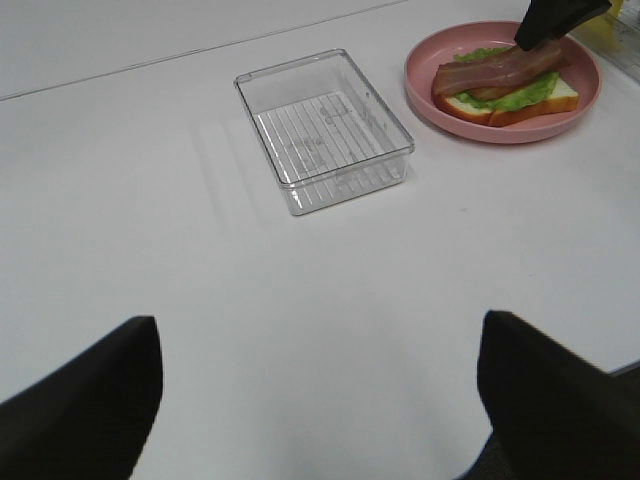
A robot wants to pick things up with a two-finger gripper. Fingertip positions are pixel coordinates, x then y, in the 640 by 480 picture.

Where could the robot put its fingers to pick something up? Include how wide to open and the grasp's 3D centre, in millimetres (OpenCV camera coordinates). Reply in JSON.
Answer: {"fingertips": [[351, 122], [374, 83]], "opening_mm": 75, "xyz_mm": [50, -130, 552]}

